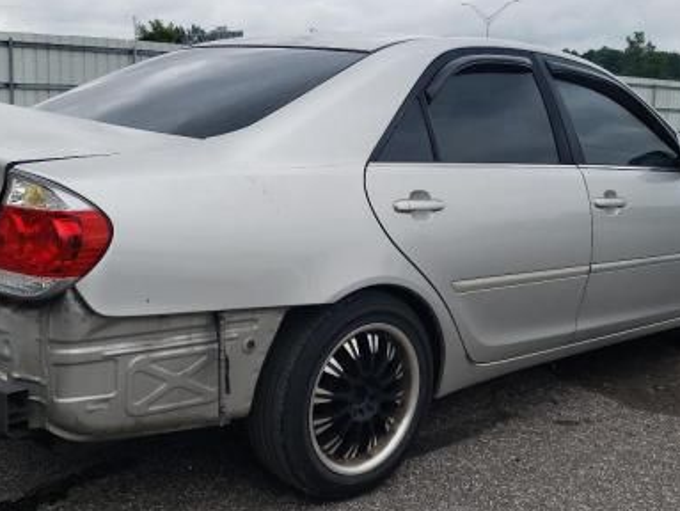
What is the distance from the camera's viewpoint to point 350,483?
2.89m

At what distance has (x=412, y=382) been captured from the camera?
3059 millimetres

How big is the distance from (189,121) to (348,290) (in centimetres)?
77

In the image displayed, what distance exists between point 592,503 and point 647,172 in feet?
5.52

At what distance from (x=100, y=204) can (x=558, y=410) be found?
2380 mm

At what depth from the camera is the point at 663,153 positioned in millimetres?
4190

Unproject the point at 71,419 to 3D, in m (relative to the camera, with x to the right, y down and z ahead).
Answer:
(-0.72, 0.44, 2.35)

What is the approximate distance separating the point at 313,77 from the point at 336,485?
54.5 inches

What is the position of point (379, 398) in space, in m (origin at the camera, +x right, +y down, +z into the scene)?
(0.13, 0.48, 2.96)

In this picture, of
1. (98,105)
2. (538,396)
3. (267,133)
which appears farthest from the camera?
(538,396)

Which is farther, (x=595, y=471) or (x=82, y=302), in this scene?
(x=595, y=471)

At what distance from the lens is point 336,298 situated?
2.68 metres

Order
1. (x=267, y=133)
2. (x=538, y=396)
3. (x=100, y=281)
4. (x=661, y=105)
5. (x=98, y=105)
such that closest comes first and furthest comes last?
1. (x=100, y=281)
2. (x=267, y=133)
3. (x=98, y=105)
4. (x=538, y=396)
5. (x=661, y=105)

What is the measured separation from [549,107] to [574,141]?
0.18m

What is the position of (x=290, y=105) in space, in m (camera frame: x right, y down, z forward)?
(-0.16, -0.49, 2.85)

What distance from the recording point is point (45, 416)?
92.6 inches

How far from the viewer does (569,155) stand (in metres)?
3.63

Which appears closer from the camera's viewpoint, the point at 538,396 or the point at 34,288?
the point at 34,288

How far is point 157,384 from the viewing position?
244 cm

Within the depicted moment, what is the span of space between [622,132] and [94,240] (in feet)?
8.66

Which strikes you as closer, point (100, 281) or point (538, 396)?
point (100, 281)

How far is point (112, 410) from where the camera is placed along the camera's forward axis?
2.39 meters

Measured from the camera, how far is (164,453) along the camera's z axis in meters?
3.21
